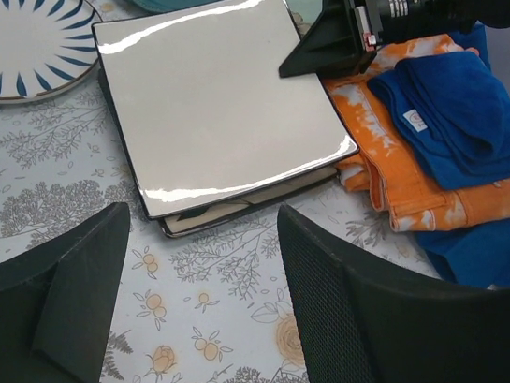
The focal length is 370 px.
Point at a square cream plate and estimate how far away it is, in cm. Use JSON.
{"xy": [211, 99], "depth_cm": 36.5}
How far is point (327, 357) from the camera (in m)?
0.089
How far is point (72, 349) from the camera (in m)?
0.091
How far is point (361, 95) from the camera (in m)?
0.414
